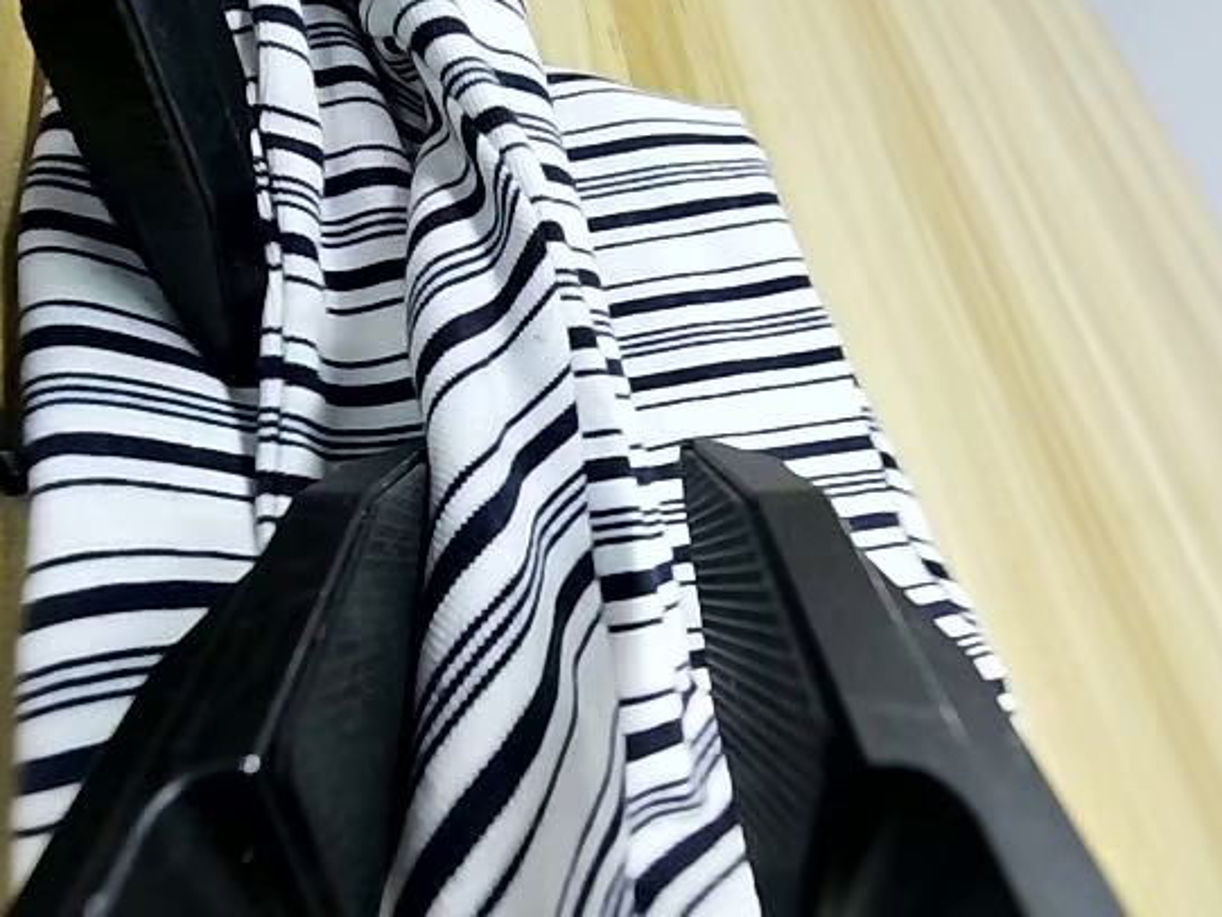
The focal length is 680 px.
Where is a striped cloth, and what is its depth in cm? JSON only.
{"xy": [536, 272], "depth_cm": 11.7}
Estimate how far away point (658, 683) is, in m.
0.11
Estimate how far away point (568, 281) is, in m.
0.12
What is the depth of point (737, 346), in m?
0.17
